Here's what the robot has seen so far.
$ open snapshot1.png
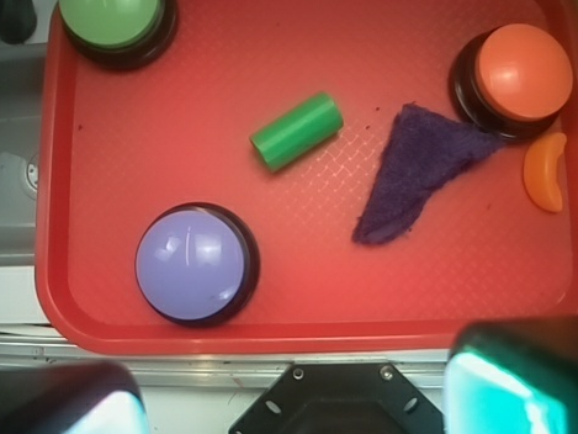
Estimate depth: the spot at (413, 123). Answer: ~30.9 cm.
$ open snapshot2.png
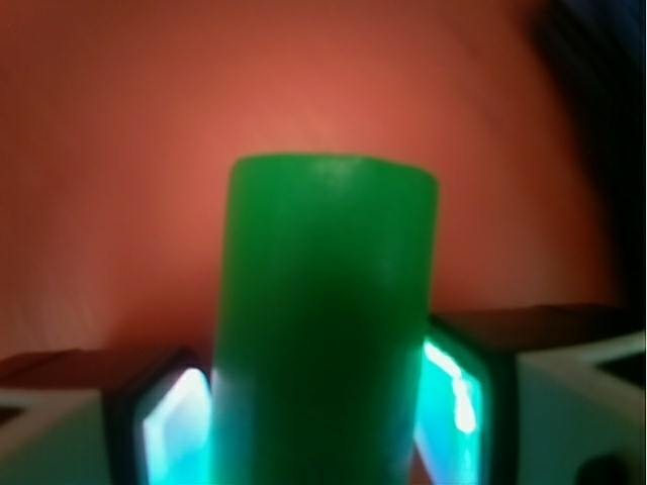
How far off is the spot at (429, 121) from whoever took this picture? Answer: ~9.5 cm.
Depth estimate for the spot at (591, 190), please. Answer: ~9.1 cm.
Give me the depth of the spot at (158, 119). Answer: ~9.4 cm.
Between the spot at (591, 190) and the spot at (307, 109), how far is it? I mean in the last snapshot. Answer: ~8.6 cm.
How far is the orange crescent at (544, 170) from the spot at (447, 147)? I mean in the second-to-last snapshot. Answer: ~8.7 cm.
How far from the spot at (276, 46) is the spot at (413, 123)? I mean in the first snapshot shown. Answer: ~12.9 cm.
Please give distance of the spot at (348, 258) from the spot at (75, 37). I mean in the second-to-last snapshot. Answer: ~27.6 cm.
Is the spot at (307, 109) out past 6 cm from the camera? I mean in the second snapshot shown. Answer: Yes.
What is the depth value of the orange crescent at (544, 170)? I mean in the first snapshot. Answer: ~31.7 cm.
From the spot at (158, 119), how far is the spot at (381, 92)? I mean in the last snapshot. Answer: ~6.5 cm.
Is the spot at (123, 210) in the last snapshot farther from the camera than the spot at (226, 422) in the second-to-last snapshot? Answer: No.
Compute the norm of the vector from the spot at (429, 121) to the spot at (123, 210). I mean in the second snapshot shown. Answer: ~9.3 cm.
